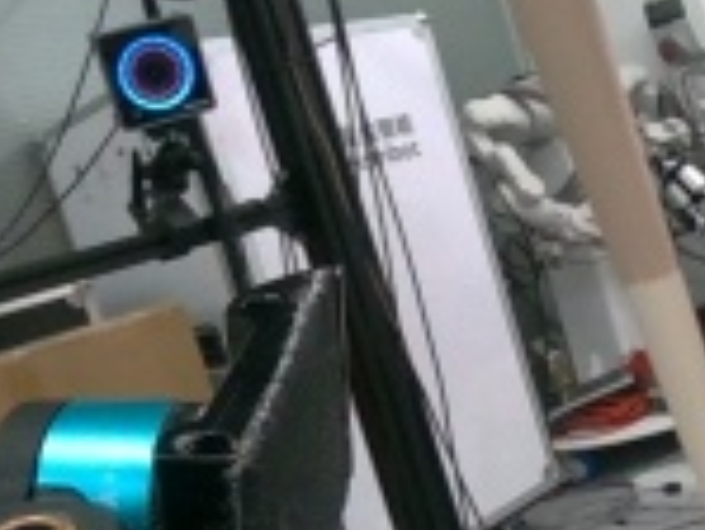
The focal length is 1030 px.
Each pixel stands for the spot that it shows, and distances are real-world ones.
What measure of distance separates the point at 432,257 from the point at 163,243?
114.5 cm

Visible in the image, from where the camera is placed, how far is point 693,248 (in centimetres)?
337.4

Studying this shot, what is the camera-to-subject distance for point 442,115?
8.444 ft

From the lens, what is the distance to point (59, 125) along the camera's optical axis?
113.50 inches

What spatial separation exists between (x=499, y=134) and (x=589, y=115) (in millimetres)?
2730

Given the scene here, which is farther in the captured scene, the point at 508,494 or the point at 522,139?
the point at 522,139

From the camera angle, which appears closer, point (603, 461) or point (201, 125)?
point (201, 125)

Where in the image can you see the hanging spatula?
(636, 286)

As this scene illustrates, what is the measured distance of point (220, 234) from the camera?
1.500 metres

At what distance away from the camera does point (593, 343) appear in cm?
308.8

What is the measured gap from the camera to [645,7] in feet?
10.804

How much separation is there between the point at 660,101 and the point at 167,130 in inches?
87.33

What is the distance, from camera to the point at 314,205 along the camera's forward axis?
1545 millimetres

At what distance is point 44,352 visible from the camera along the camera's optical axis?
6.705 feet

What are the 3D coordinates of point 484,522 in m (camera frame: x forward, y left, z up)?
(2.462, -0.326, -0.627)

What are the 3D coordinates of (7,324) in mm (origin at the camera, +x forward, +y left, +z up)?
(2207, 696, -123)

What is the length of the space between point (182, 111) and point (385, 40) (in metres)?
1.193

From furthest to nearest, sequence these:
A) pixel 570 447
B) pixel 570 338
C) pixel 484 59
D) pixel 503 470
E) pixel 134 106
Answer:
pixel 484 59 > pixel 570 338 > pixel 570 447 > pixel 503 470 > pixel 134 106
